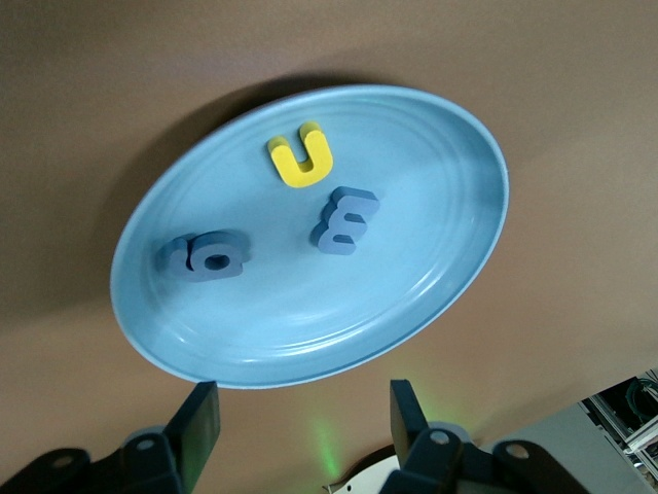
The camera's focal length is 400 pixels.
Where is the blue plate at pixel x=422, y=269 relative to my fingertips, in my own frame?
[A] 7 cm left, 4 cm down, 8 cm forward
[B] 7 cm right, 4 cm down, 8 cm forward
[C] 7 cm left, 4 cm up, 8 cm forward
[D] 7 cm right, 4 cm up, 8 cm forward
D
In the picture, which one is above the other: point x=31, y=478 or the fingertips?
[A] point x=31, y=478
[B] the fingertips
B
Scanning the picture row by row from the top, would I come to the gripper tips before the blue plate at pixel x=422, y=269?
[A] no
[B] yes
A
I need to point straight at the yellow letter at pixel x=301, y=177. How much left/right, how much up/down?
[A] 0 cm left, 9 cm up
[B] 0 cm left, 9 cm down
A
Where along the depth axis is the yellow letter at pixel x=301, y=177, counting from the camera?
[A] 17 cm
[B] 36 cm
A
